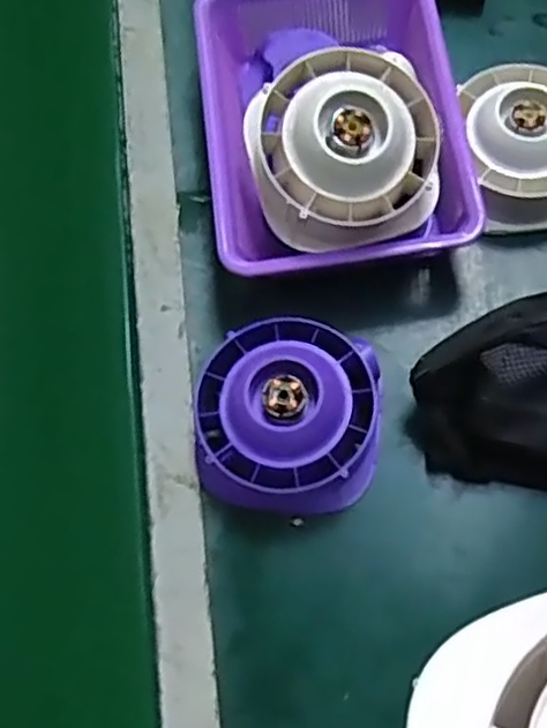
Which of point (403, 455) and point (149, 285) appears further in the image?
point (149, 285)

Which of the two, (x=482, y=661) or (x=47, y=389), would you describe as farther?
(x=47, y=389)

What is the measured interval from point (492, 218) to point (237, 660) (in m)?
0.393

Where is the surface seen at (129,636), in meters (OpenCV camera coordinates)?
(-0.107, 0.206, 0.612)

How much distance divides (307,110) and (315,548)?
0.311 m

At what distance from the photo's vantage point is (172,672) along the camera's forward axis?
550mm

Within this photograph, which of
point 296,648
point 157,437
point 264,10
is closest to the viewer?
point 296,648

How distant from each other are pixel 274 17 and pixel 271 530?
42.9 cm

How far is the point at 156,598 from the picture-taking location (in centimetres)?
57.1

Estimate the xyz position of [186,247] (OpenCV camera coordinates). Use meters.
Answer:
(-0.071, -0.097, 0.662)

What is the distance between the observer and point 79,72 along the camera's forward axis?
2.435 feet

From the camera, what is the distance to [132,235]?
670mm

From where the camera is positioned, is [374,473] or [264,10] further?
[264,10]

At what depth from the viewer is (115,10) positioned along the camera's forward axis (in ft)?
2.452

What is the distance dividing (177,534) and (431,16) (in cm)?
47.0

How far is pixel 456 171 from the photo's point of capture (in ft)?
1.950

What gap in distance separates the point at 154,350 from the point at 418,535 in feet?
0.826

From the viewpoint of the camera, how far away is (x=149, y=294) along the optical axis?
2.132 ft

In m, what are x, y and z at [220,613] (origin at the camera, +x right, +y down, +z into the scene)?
(-0.036, 0.176, 0.562)

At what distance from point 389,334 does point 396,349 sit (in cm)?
1.3

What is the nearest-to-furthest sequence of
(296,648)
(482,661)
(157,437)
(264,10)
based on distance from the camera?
(482,661)
(296,648)
(157,437)
(264,10)

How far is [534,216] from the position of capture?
0.626 meters

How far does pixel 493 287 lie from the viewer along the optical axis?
619mm
